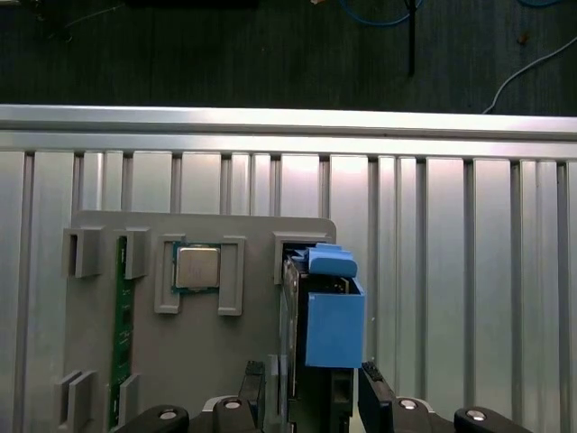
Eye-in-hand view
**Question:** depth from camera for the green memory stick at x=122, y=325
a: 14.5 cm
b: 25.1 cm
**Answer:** b

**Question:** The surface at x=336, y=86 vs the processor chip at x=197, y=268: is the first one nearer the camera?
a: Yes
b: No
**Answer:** b

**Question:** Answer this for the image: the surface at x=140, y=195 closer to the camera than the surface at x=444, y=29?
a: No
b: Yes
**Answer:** b

